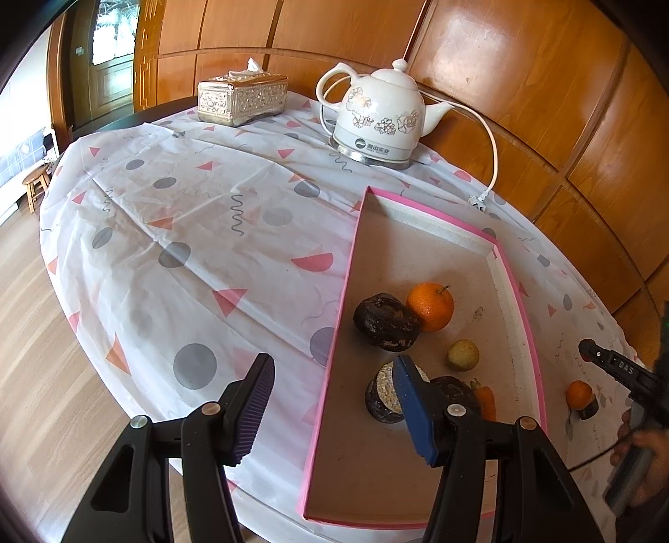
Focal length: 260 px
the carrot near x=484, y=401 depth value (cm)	14.9
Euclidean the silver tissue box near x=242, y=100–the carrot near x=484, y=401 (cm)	55.9
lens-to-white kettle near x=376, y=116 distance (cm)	32.2
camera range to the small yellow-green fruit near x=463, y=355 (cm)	17.1
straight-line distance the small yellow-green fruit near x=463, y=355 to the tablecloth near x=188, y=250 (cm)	23.8
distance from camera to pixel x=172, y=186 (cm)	24.7
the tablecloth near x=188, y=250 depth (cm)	19.4
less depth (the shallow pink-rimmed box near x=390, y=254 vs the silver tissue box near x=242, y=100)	shallow pink-rimmed box
